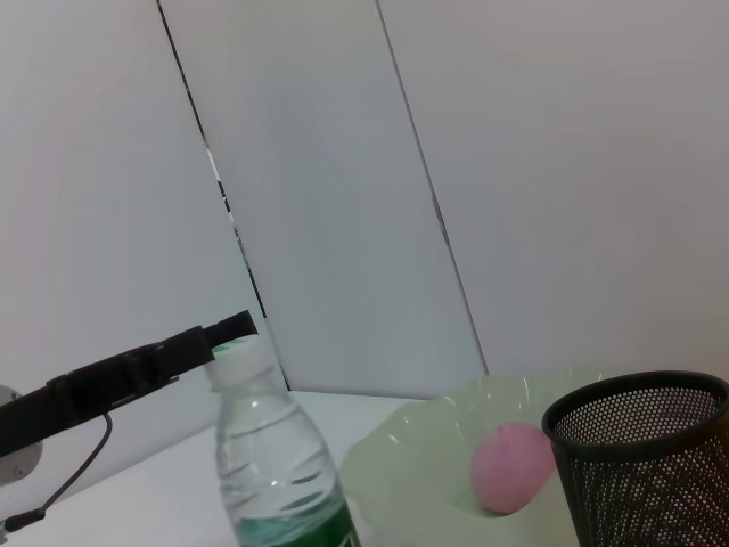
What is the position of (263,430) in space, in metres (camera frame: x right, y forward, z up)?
(-0.056, 0.359, -0.081)

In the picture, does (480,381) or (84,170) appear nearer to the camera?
(480,381)

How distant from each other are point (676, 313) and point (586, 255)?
79 millimetres

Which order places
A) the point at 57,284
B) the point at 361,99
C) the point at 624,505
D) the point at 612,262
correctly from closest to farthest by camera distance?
1. the point at 624,505
2. the point at 612,262
3. the point at 361,99
4. the point at 57,284

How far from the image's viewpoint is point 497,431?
469 mm

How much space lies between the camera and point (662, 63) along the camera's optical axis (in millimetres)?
450

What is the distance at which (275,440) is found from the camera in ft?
1.178

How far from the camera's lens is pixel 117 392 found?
33.1 cm

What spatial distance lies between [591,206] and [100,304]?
2.003 feet

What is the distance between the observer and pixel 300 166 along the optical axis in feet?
2.583

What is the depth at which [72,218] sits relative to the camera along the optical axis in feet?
2.766

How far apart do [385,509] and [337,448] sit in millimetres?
252

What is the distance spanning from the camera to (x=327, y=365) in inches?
35.16

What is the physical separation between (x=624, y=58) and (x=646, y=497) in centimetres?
30.5

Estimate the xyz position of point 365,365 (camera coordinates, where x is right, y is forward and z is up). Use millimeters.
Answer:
(-9, 827, -108)

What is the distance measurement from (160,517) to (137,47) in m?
0.577

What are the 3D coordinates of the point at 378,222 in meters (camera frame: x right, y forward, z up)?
(0.007, 0.718, 0.055)

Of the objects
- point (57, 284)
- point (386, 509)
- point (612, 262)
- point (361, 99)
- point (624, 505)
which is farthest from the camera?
point (57, 284)

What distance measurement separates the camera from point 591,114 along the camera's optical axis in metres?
0.499

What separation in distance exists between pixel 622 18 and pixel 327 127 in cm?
34.2

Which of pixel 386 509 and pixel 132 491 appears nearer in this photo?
pixel 386 509

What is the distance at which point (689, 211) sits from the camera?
0.470 metres

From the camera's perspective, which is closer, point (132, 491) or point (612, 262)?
point (612, 262)
